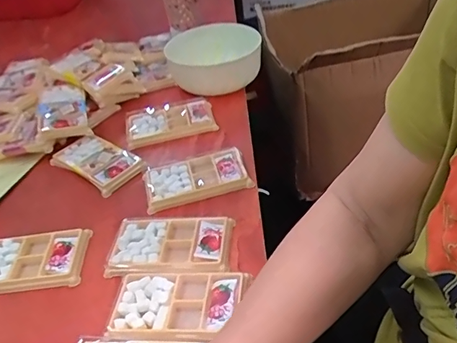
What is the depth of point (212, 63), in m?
0.74
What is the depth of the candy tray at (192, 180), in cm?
59.0
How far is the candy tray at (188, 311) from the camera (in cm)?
44.7
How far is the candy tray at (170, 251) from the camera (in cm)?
50.6
